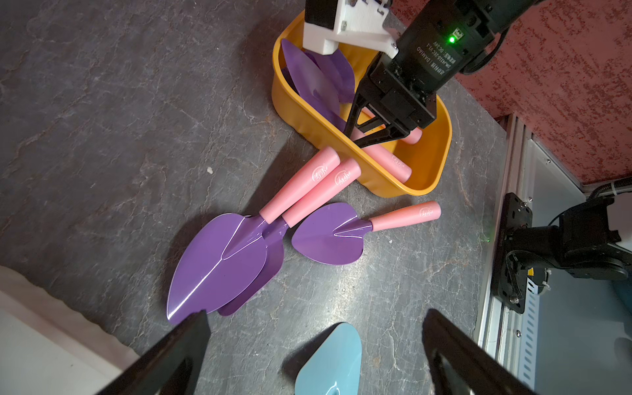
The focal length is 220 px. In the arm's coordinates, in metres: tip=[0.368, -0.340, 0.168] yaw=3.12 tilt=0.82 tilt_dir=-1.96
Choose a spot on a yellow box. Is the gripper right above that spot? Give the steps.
Yellow box: at (434, 161)
Going straight down, the gripper lands at: (261, 289)
Gap right in the image: about 0.215 m
Gap up in the image: about 0.149 m
Image right, in the arm's axes = (cos(yaw), sin(yaw)) = (cos(3.12), sin(3.12)) = (-1.000, 0.022)
Image up, in the arm's axes = (-sin(yaw), cos(yaw)) = (-0.022, -1.000)
Move = gap right * image right + gap up * image up = 0.215 * (-1.000, 0.022) + 0.149 * (-0.022, -1.000) = (-0.218, -0.144) m
Goal = tip + move = (0.368, -0.340) + (-0.218, -0.144) = (0.150, -0.484) m
Length of the move = sqrt((-0.218)^2 + (-0.144)^2) = 0.261 m
Lined up (within 0.02 m)? 0.261 >= 0.02, so no
